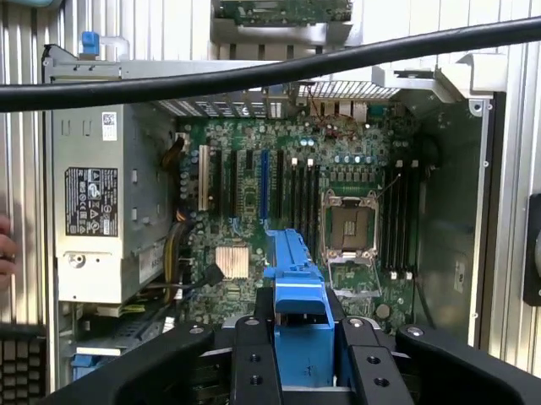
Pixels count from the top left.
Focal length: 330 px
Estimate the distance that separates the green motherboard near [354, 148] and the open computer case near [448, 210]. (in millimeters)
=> about 142 mm
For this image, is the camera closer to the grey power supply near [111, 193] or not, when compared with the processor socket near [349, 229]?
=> yes
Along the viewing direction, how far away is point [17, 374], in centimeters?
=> about 46.7 cm
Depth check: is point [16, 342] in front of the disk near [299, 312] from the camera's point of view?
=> no
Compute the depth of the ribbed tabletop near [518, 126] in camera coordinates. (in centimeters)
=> about 45.6 cm
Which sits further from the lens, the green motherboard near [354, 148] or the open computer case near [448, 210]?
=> the green motherboard
